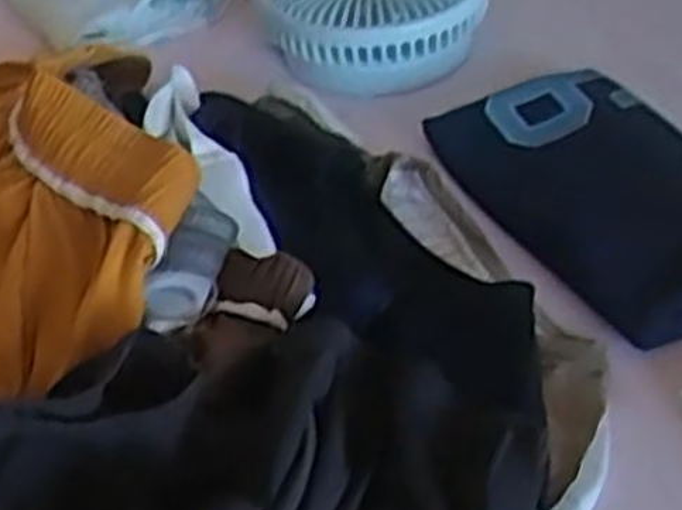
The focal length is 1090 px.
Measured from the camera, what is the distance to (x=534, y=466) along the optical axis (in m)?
0.493

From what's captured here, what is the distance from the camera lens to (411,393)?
527 millimetres

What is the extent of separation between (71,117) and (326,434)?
0.235 meters

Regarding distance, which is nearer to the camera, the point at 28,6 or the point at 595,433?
the point at 595,433

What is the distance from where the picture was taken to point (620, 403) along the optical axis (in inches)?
23.25

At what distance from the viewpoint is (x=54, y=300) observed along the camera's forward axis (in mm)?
558

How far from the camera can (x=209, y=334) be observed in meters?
0.549

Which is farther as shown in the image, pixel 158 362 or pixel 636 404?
pixel 636 404

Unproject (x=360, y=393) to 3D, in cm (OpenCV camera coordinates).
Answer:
(1.0, 6.7, 53.0)

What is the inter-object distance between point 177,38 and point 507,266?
1.381ft

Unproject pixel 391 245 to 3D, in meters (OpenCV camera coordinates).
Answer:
(0.032, -0.006, 0.688)

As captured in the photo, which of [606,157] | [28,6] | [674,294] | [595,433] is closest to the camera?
[595,433]

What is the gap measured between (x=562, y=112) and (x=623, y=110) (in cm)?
4.2

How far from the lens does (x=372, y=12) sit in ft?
2.756

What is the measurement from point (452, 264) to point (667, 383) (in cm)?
15.3

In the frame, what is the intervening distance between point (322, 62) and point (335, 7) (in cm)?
4.5

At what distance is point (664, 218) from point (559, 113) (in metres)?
0.113

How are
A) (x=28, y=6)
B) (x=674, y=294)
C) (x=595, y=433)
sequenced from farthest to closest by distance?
(x=28, y=6), (x=674, y=294), (x=595, y=433)

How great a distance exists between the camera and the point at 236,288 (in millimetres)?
574

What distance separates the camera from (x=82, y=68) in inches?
27.20

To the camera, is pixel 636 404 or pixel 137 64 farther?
pixel 137 64

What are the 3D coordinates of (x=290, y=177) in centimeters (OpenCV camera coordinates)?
(-3.3, -5.0, 70.3)

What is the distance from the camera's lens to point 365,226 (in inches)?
27.29
